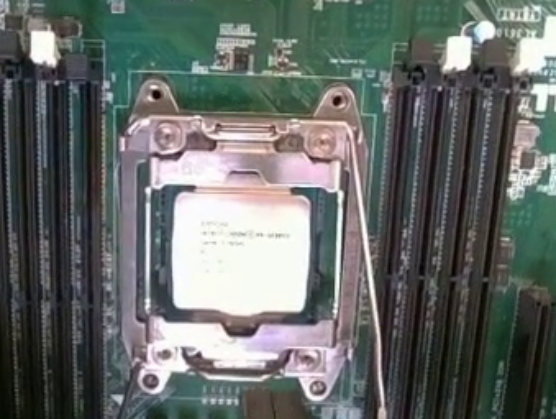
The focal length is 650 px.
The image puts the cpu cover seen at 241,151 at a depth of 19 cm.
The surface at 23,202 and the surface at 555,13 sit about 17 cm from each other.
In camera coordinates, the surface at 179,347 has a depth of 21 cm.
The scene depth at the thin locking lever seen at 373,301 is 21 cm.
The depth of the surface at 23,202 is 19 cm.
The direct distance between the cpu cover seen at 241,151 and the thin locking lever seen at 373,301 works out to 6 cm.
The surface at 179,347 and the surface at 432,286 are 8 cm apart.
The surface at 432,286 sits 21 cm from the camera.
